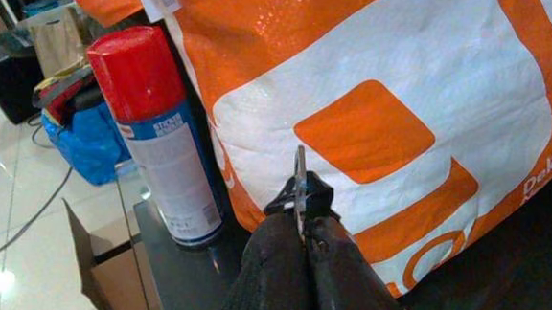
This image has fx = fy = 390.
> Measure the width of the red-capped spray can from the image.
2.3 inches
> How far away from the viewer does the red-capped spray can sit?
11.0 inches
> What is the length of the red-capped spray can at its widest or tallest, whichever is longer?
8.0 inches
